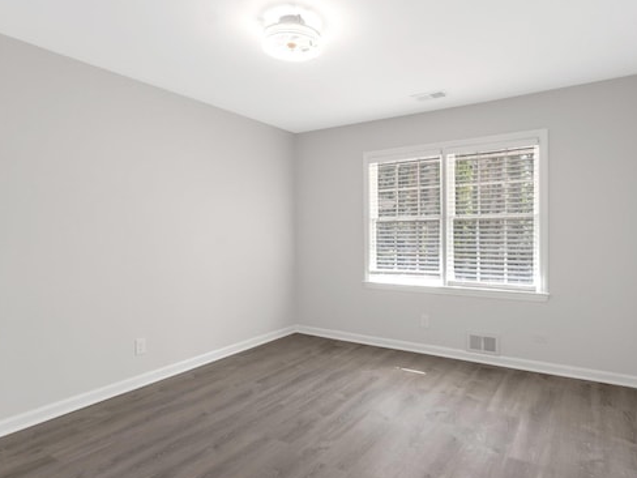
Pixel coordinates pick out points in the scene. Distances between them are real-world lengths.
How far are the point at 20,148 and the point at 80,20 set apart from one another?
3.20 feet

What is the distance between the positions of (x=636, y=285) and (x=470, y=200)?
163 cm

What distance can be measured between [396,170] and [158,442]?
358 centimetres

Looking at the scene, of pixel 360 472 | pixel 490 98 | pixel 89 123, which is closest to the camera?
pixel 360 472

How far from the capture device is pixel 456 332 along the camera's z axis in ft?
13.9

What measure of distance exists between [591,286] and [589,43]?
6.59ft

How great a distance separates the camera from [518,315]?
12.7ft

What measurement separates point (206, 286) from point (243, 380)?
1.08 meters

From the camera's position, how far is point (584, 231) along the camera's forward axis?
3.55m

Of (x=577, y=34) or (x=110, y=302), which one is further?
(x=110, y=302)

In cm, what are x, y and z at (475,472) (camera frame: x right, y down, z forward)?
(89, 131, 220)

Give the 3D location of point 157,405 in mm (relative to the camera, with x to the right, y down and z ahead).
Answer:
(-1270, 1323, 3261)

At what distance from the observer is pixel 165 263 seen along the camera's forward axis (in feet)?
12.8

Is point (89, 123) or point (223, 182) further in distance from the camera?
point (223, 182)

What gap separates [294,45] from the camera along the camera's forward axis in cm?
266

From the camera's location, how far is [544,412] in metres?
2.92

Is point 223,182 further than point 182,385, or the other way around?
point 223,182

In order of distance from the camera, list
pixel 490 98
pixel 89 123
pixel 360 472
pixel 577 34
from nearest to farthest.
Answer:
pixel 360 472 < pixel 577 34 < pixel 89 123 < pixel 490 98

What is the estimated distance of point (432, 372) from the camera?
382 centimetres

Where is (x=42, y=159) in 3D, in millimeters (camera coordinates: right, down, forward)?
(-1981, -566, 3069)

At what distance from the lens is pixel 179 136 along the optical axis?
403 cm

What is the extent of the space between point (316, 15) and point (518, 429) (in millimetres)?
3021

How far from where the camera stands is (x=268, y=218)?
200 inches
